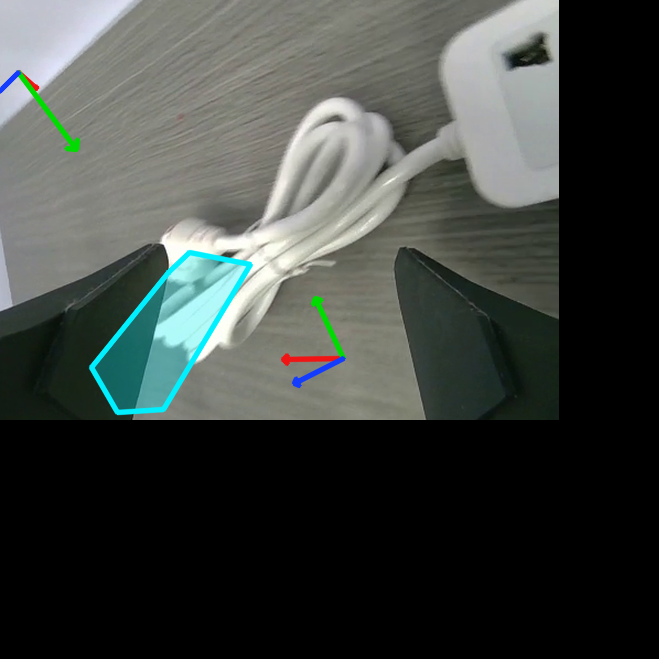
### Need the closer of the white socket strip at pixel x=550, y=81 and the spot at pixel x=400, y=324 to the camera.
the white socket strip at pixel x=550, y=81

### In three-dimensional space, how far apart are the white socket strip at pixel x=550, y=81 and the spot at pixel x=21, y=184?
550mm

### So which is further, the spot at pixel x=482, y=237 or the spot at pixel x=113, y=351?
the spot at pixel x=482, y=237

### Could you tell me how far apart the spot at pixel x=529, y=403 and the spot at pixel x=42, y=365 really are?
81mm

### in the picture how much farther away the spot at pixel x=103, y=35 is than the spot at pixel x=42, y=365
237mm

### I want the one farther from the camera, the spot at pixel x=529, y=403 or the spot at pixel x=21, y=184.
the spot at pixel x=21, y=184

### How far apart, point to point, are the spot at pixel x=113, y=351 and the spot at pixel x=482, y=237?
116mm

